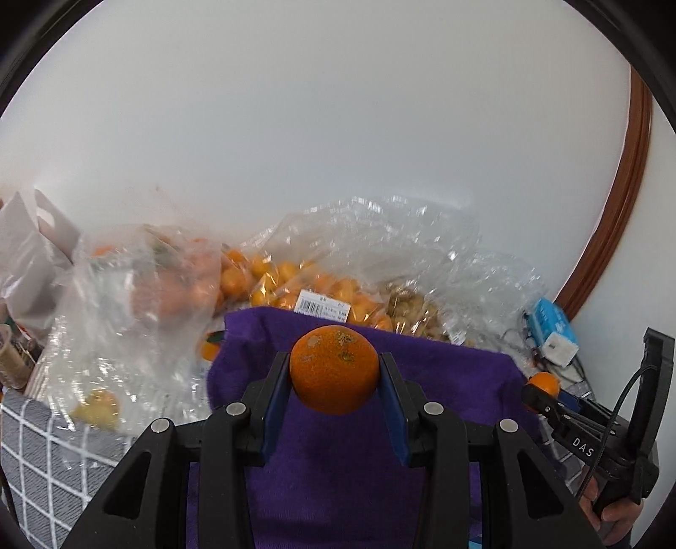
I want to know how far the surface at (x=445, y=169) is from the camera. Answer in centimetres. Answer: 30.6 cm, roughly.
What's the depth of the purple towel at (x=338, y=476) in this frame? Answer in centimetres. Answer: Approximately 16.6 cm.
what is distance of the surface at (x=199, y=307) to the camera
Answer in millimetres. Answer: 211 mm or so.
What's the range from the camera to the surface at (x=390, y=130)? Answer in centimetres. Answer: Its depth is about 27.1 cm.
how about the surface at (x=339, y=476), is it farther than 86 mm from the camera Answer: yes
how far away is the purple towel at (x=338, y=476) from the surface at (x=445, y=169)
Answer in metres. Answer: Roughly 0.374 m in a straight line.
